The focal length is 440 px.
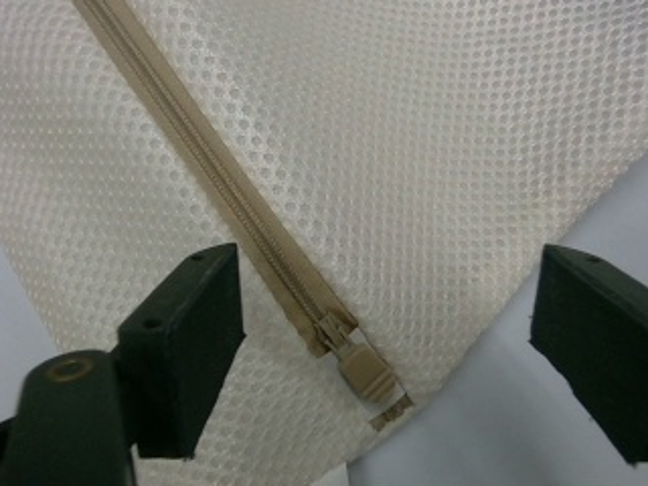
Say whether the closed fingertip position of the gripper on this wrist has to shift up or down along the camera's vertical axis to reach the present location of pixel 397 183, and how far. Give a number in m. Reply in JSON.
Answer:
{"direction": "up", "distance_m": 0.026}

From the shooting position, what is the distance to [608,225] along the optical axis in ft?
0.452

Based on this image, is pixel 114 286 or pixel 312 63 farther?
pixel 312 63

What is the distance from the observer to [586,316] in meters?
0.078

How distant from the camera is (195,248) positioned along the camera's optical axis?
0.117m

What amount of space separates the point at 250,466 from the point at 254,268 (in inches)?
2.00

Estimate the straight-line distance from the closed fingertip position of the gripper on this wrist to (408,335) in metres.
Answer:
0.030

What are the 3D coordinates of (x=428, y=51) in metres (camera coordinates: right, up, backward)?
(0.038, 0.069, -0.156)

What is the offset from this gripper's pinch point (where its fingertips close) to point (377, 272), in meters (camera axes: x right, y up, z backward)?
(0.001, -0.002, -0.020)

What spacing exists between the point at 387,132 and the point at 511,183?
4.4 centimetres

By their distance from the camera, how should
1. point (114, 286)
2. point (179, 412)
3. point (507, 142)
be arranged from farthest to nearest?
point (507, 142) → point (114, 286) → point (179, 412)

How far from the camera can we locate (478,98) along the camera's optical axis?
0.150m

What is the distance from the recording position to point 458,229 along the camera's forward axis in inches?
5.44

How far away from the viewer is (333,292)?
129mm

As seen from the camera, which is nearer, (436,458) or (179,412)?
(179,412)

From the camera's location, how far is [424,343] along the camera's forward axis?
131mm

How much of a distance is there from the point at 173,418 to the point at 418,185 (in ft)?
0.335

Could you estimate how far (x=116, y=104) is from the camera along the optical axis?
0.137 metres

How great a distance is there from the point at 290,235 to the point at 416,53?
0.083m

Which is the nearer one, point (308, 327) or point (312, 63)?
point (308, 327)

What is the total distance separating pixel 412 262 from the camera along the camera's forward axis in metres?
0.135

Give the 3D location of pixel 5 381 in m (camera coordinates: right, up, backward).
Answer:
(-0.109, -0.048, -0.157)

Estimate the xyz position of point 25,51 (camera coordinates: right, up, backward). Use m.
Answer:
(-0.094, 0.060, -0.144)

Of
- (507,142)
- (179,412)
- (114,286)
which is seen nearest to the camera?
(179,412)

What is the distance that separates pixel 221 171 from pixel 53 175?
0.190ft

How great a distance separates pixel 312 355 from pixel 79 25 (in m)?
0.126

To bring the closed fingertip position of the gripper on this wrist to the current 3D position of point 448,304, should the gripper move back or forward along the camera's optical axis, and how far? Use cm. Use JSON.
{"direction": "forward", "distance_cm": 2.1}
